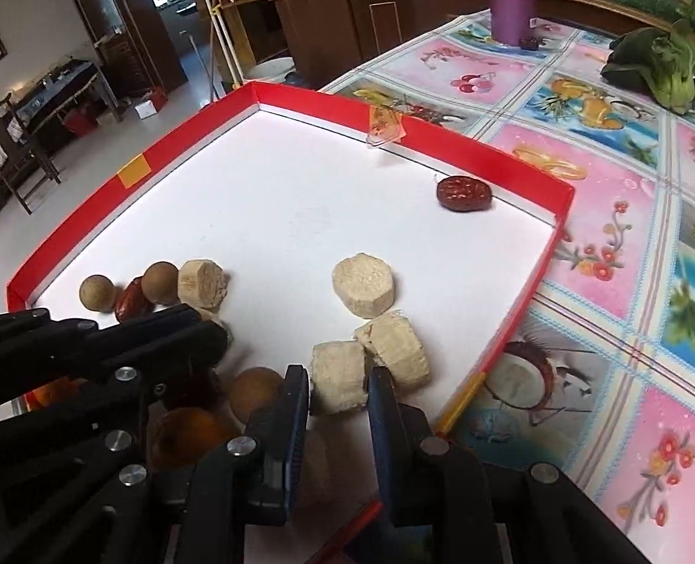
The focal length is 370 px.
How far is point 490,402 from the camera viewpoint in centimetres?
12.9

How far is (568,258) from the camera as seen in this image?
0.160 meters

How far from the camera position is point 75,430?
0.234 feet

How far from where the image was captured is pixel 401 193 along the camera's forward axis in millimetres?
198

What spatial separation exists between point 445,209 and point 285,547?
17.4cm

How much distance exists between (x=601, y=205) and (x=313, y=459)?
20.4cm

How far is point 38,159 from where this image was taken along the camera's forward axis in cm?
213.2

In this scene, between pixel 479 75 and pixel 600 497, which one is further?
pixel 479 75

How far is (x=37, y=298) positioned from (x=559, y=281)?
0.335m

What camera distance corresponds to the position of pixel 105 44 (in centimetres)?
273.1

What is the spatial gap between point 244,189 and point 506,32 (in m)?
0.380

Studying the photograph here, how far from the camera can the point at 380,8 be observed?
42.57 inches

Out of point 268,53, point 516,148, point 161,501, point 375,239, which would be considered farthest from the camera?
point 268,53

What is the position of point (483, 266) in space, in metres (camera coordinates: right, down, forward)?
(0.064, -0.007, 0.163)

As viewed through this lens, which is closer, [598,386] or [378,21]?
[598,386]

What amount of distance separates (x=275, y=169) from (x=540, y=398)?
200 mm

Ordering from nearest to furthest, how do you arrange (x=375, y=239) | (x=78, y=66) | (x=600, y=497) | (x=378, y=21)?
(x=600, y=497), (x=375, y=239), (x=378, y=21), (x=78, y=66)

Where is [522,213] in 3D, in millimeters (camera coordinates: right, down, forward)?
(94, -36, 177)

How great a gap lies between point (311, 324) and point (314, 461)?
6.3 cm

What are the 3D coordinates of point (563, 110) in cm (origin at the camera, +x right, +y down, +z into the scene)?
(18.1, -14.2, 24.1)

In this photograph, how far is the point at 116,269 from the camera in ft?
0.652

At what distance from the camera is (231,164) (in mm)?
241

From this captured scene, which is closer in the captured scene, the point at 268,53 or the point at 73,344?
the point at 73,344
